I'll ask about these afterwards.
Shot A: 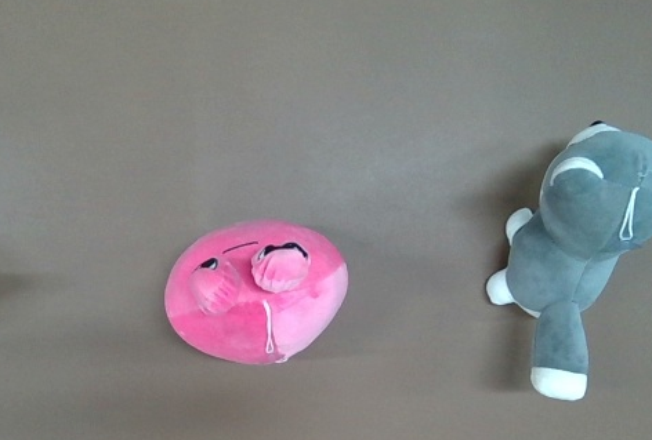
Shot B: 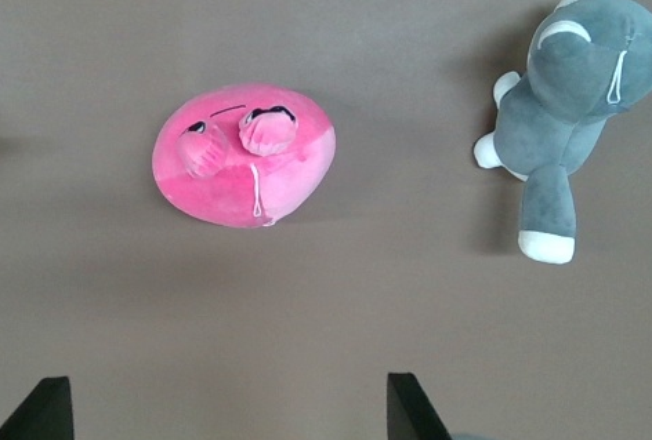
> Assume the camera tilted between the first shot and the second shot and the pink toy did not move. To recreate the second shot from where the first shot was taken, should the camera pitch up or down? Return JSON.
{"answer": "down"}
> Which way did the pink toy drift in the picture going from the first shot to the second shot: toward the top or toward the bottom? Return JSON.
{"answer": "toward the top"}
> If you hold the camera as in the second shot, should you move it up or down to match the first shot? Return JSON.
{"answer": "up"}
